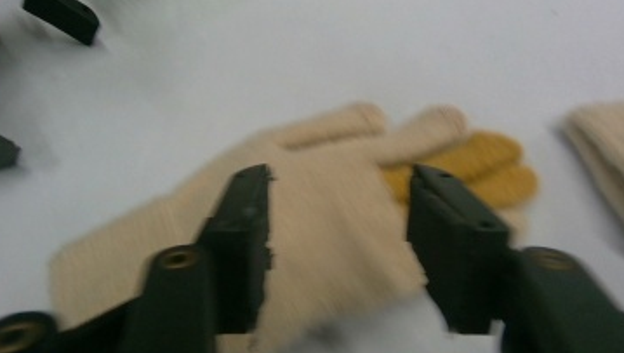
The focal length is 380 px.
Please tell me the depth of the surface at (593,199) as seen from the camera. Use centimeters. 16.7
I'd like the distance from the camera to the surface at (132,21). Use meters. 0.246
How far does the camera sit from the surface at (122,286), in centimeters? 13.8
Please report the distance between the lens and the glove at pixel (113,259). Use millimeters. 152
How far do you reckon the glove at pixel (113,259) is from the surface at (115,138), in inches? 2.9
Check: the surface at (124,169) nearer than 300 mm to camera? Yes.
